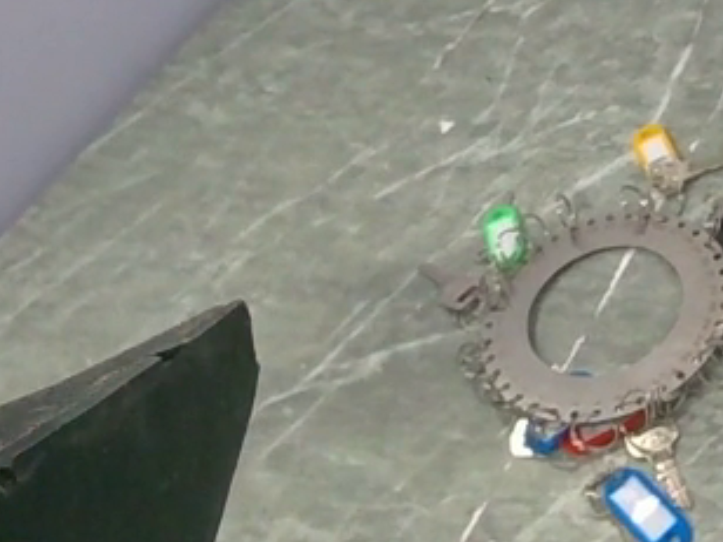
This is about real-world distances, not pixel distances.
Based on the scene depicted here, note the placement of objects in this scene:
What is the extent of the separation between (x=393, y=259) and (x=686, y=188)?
185mm

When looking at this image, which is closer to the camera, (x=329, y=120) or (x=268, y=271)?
(x=268, y=271)

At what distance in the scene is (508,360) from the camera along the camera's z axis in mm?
541

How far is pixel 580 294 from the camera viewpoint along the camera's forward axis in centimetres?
54.9

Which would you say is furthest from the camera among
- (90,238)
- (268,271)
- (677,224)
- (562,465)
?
(90,238)

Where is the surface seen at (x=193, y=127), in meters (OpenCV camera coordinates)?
(-0.125, -0.112, 0.831)

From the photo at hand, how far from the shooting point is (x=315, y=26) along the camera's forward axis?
0.843m

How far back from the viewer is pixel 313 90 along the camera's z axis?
0.790m

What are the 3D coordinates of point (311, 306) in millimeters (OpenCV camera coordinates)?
(-28, 21, 646)

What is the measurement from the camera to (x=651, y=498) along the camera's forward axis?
0.454 meters

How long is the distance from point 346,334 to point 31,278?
29.3 centimetres

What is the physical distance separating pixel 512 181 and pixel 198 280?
0.223 m

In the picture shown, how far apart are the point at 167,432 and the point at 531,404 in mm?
401

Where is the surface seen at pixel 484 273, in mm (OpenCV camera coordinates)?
(72, 1, 594)

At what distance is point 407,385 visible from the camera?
57.1 centimetres

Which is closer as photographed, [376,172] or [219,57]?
[376,172]

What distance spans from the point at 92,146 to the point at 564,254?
459 millimetres

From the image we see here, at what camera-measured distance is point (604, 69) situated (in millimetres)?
649

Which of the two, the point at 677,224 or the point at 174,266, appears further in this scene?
the point at 174,266

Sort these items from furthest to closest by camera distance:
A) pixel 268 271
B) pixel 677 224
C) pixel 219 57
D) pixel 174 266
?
pixel 219 57
pixel 174 266
pixel 268 271
pixel 677 224

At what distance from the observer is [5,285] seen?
0.813 m

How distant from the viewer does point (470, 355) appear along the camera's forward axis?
0.561 m

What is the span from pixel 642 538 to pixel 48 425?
15.30 inches
